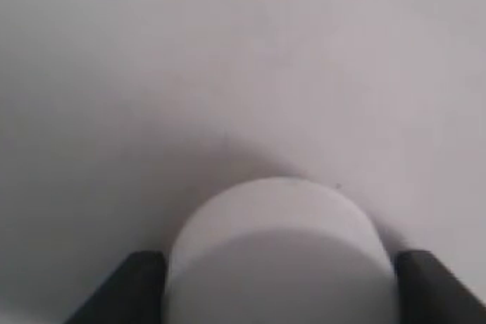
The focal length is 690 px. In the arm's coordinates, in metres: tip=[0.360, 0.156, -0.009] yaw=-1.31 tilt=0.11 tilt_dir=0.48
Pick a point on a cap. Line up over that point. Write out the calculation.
Cap: at (278, 300)
Spot straight below the gripper: (283, 306)
Error right in the picture ~ -0.001 m
Error up in the picture ~ 0.011 m
Picture right, in the arm's axes = (cos(yaw), sin(yaw)) = (cos(-1.31), sin(-1.31)) = (0.258, -0.966)
Picture up, in the arm's axes = (-sin(yaw), cos(yaw)) = (0.966, 0.258)
Move = error right * picture right + error up * picture up = -0.001 * (0.258, -0.966) + 0.011 * (0.966, 0.258) = (0.010, 0.004) m
Goal = tip + move = (0.360, 0.156) + (0.010, 0.004) = (0.370, 0.160) m
Length of the move = sqrt(0.010**2 + 0.004**2) = 0.011 m
Lined up already (within 0.02 m)? 0.011 < 0.02, so yes
